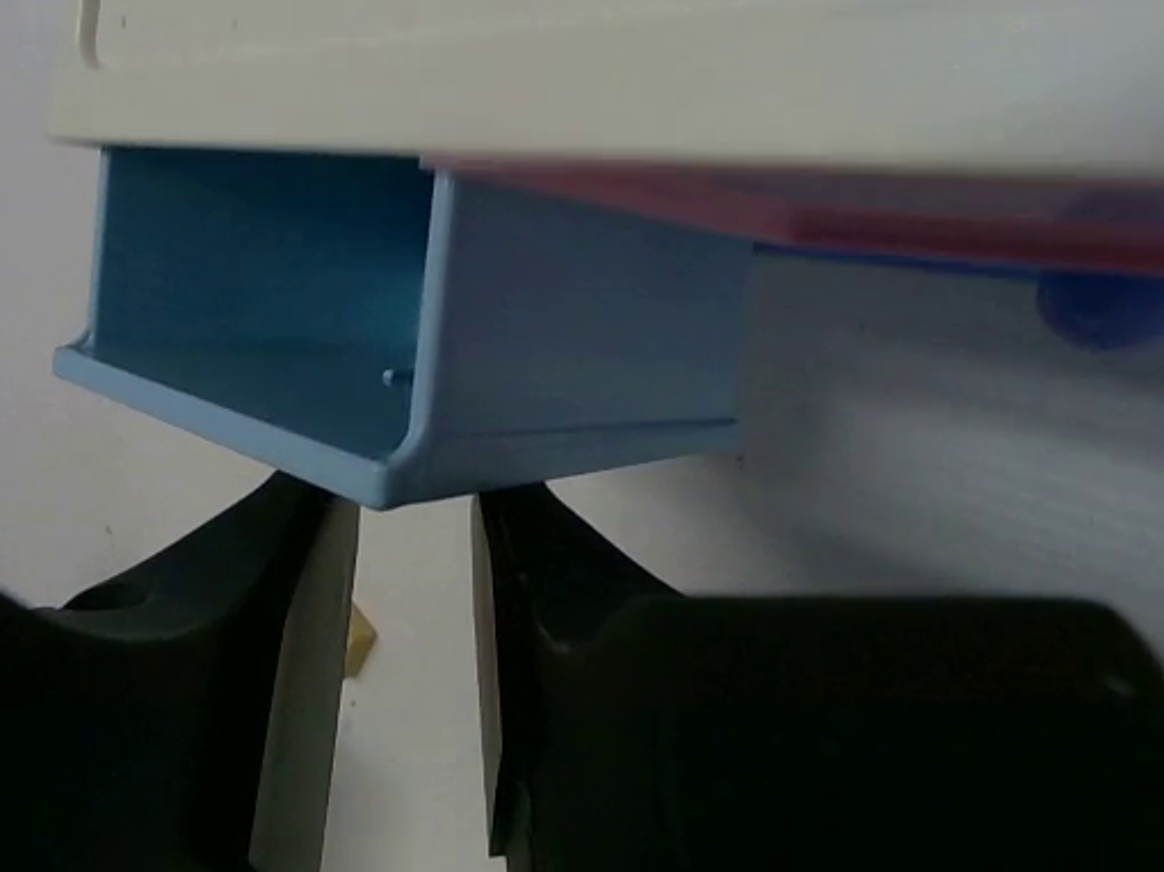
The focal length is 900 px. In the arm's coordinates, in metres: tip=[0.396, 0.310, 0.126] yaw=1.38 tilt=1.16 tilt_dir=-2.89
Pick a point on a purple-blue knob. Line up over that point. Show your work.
Purple-blue knob: at (1096, 307)
Going straight down, the gripper lands at: (733, 433)
Gap right in the picture ≈ 0.085 m
Gap up in the picture ≈ 0.022 m
Picture right, in the arm's axes = (cos(yaw), sin(yaw)) = (cos(1.38), sin(1.38)) = (0.190, 0.982)
Picture up, in the arm's axes = (-sin(yaw), cos(yaw)) = (-0.982, 0.190)
Move = gap right * picture right + gap up * picture up = 0.085 * (0.190, 0.982) + 0.022 * (-0.982, 0.190) = (-0.005, 0.088) m
New position = tip + move = (0.396, 0.310) + (-0.005, 0.088) = (0.391, 0.398) m
Distance to move = sqrt((-0.005)^2 + 0.088^2) = 0.088 m
Lined up to begin with (within 0.02 m)? 0.088 >= 0.02, so no
